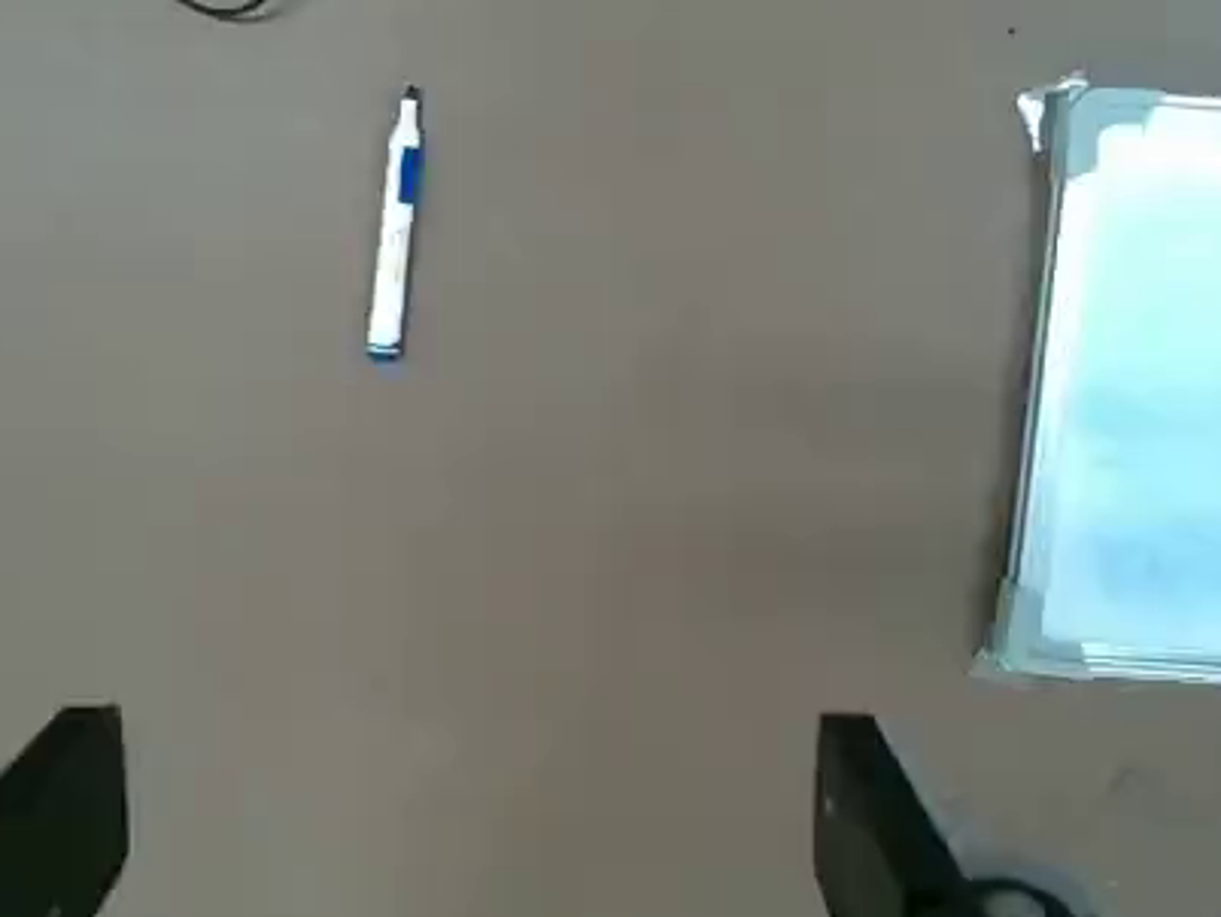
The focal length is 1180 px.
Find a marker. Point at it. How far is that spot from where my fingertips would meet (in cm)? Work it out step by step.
Where the fingertips would meet: pixel (477, 730), depth ~ 15.6 cm
Marker: pixel (393, 229), depth ~ 58.7 cm
Ahead = object depth - fingertip depth = 58.7 - 15.6 = 43.1 cm
Right of the fingertips ~ -6.4 cm
Down from the fingertips ~ -11.0 cm
Distance = sqrt(ahead**2 + right**2 + down**2) = sqrt(43.1**2 + (-6.4)**2 + (-11.0)**2) = 44.9 cm
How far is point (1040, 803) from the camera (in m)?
0.616
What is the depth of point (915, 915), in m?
0.103
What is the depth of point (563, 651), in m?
0.612
